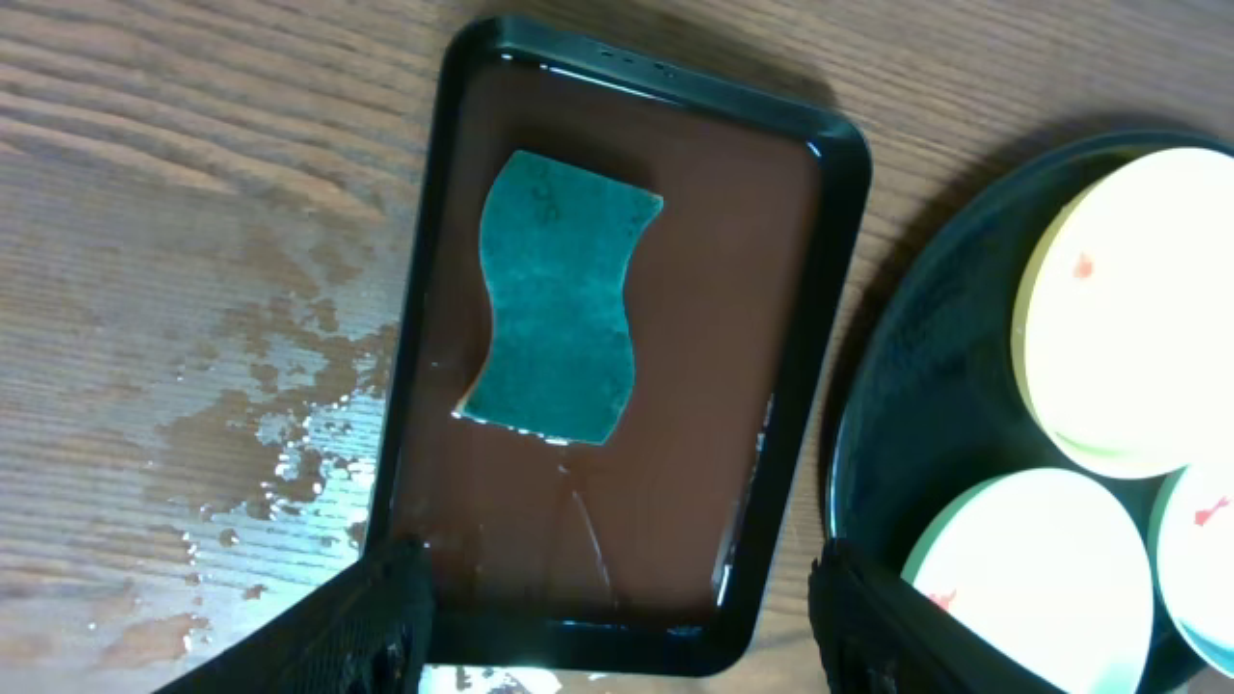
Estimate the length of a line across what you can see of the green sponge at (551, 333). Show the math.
Actual size: about 11.4 cm
Edges: (535, 432), (579, 167)
Apparent size = sqrt((579 - 535)^2 + (432 - 167)^2) = 269 px
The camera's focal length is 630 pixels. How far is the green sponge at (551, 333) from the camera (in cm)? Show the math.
Distance = focal length * actual size / apparent size = 630 * 11.4 / 269 = 26.7 cm
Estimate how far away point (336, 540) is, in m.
0.30
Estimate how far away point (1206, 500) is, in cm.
39.0
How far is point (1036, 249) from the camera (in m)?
0.34
